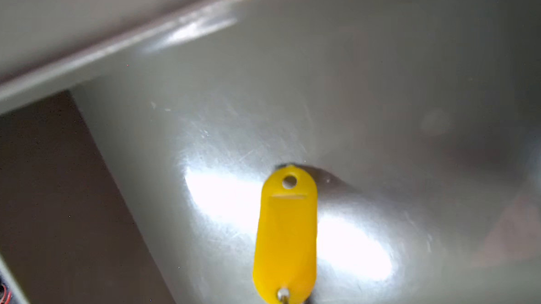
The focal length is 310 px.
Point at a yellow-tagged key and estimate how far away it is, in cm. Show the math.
Position in the image: (284, 269)
Endpoints: (284, 289), (286, 167)
Size in the image = √((286 - 284)² + (289 - 167)²) = 122 px
Real size ≈ 4.3 cm
Distance = focal length × real size / size in the image = 310 × 4.3 / 122 = 10.9 cm
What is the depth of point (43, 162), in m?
0.115
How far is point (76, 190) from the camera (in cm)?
12.4
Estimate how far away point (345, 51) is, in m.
0.112
